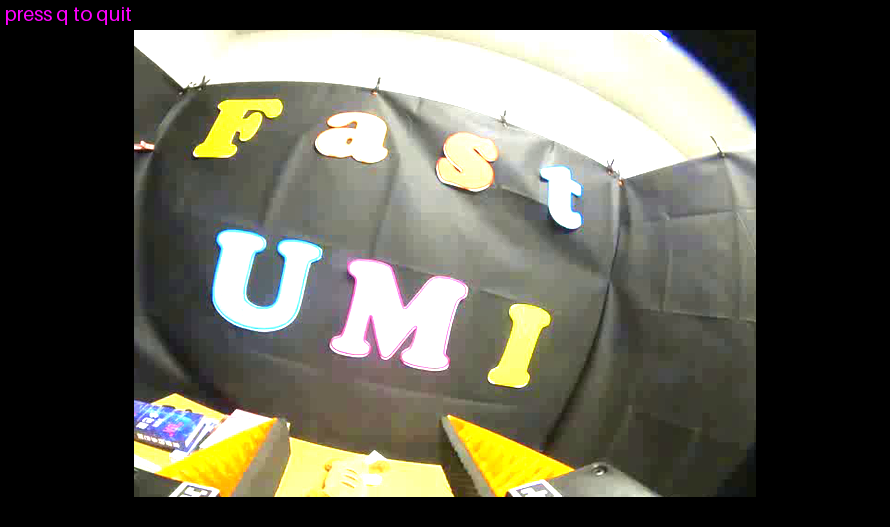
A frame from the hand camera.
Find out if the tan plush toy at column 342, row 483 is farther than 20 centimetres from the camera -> Yep
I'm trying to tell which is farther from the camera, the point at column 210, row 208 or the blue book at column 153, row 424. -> The point at column 210, row 208
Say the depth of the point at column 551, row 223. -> ~107.5 centimetres
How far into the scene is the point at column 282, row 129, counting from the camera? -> ~93.7 centimetres
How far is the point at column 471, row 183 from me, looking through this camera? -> ~102.6 centimetres
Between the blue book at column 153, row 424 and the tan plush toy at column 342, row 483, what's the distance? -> ~50.0 centimetres
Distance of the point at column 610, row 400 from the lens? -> ~95.0 centimetres
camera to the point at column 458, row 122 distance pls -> ~108.3 centimetres
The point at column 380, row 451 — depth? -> ~78.6 centimetres
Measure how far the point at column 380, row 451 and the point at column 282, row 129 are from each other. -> ~136.9 centimetres
